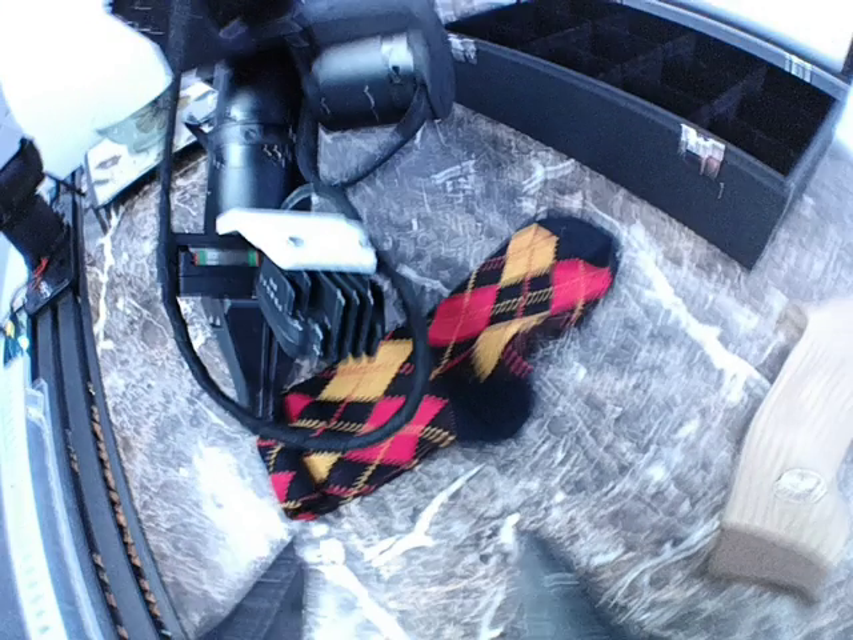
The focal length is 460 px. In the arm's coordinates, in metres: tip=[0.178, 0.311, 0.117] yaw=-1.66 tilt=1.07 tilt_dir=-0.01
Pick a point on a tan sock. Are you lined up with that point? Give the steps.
Tan sock: pixel (787, 526)
Going straight down, the gripper lands at: (452, 579)
Offset right in the picture ≈ 0.172 m
Offset up in the picture ≈ -0.004 m
Picture right, in the arm's axes = (cos(yaw), sin(yaw)) = (cos(-1.66), sin(-1.66)) = (-0.089, -0.996)
Picture up, in the arm's axes = (-sin(yaw), cos(yaw)) = (0.996, -0.089)
Move = offset right × picture right + offset up × picture up = 0.172 × (-0.089, -0.996) + (-0.004) × (0.996, -0.089) = (-0.019, -0.171) m
New position = tip + move = (0.178, 0.311) + (-0.019, -0.171) = (0.159, 0.140) m
Distance to move = √((-0.019)² + (-0.171)²) = 0.172 m
Lined up (within 0.02 m)? 0.172 ≥ 0.02, so no
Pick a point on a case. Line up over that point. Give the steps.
Case: pixel (685, 136)
Going straight down, the gripper lands at: (452, 579)
Offset right in the picture ≈ 0.164 m
Offset up in the picture ≈ 0.214 m
Picture right, in the arm's axes = (cos(yaw), sin(yaw)) = (cos(-1.66), sin(-1.66)) = (-0.089, -0.996)
Picture up, in the arm's axes = (-sin(yaw), cos(yaw)) = (0.996, -0.089)
Move = offset right × picture right + offset up × picture up = 0.164 × (-0.089, -0.996) + 0.214 × (0.996, -0.089) = (0.199, -0.182) m
New position = tip + move = (0.178, 0.311) + (0.199, -0.182) = (0.377, 0.129) m
Distance to move = √(0.199² + (-0.182)²) = 0.270 m
Lined up to begin with (within 0.02 m)? 0.270 ≥ 0.02, so no
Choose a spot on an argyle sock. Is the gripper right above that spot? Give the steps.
Argyle sock: pixel (543, 280)
Going straight down, the gripper lands at: (452, 579)
Offset right in the picture ≈ 0.059 m
Offset up in the picture ≈ 0.151 m
Picture right, in the arm's axes = (cos(yaw), sin(yaw)) = (cos(-1.66), sin(-1.66)) = (-0.089, -0.996)
Picture up, in the arm's axes = (-sin(yaw), cos(yaw)) = (0.996, -0.089)
Move = offset right × picture right + offset up × picture up = 0.059 × (-0.089, -0.996) + 0.151 × (0.996, -0.089) = (0.145, -0.072) m
New position = tip + move = (0.178, 0.311) + (0.145, -0.072) = (0.323, 0.239) m
Distance to move = √(0.145² + (-0.072)²) = 0.162 m
Lined up (within 0.02 m)? 0.162 ≥ 0.02, so no
